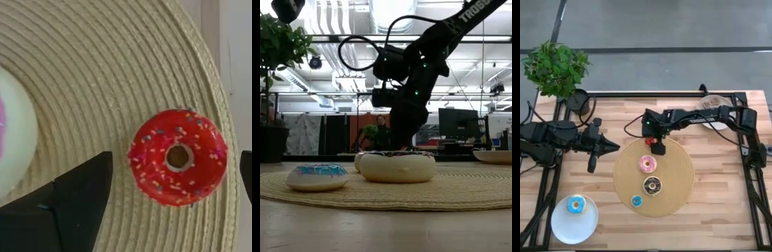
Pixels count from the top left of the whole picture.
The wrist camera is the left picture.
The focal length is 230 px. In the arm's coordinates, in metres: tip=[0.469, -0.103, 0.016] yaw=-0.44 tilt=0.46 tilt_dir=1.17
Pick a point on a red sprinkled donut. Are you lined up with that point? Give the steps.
Red sprinkled donut: pixel (178, 157)
Going straight down, the gripper lands at: (182, 162)
Offset right in the image ≈ -0.002 m
Offset up in the image ≈ 0.002 m
Image right, in the arm's axes = (cos(yaw), sin(yaw)) = (cos(-0.44), sin(-0.44)) = (0.905, -0.426)
Image up, in the arm's axes = (-sin(yaw), cos(yaw)) = (0.426, 0.905)
Move = offset right × image right + offset up × image up = -0.002 × (0.905, -0.426) + 0.002 × (0.426, 0.905) = (-0.001, 0.003) m
Target = tip + move = (0.469, -0.103) + (-0.001, 0.003) = (0.468, -0.100) m
Length of the move = √((-0.001)² + 0.003²) = 0.003 m
Lined up (within 0.02 m)? 0.003 < 0.02, so yes
